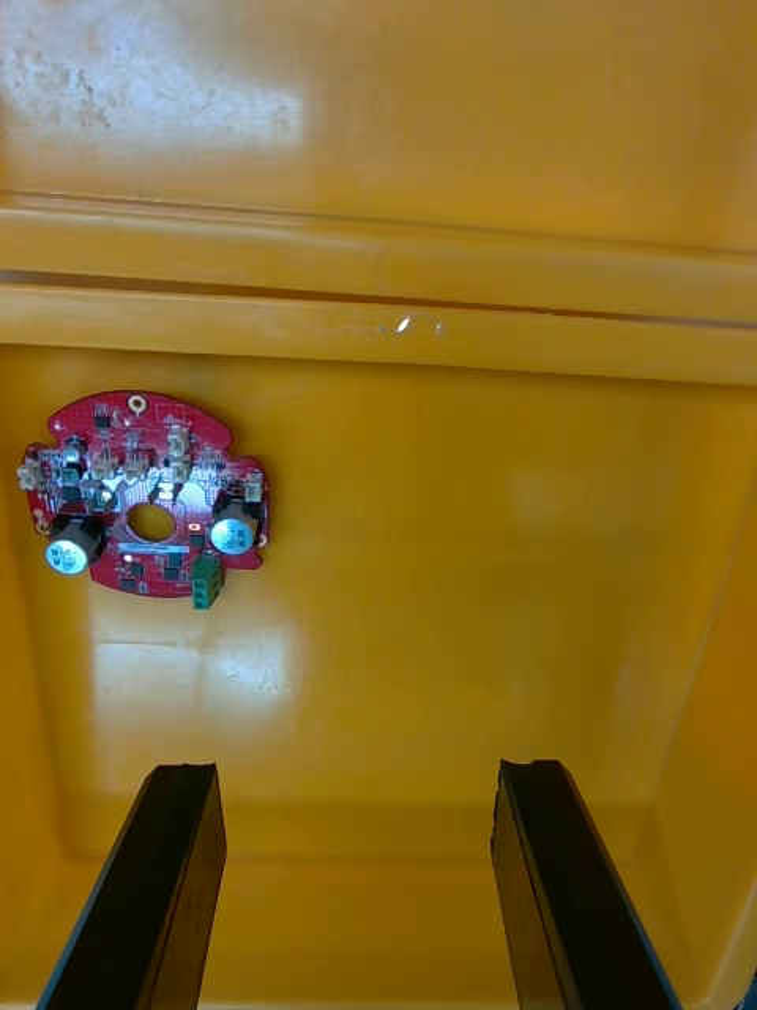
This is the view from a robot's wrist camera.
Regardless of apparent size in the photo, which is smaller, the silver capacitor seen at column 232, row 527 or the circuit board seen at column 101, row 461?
The silver capacitor.

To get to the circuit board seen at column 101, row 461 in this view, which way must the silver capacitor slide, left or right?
Left.

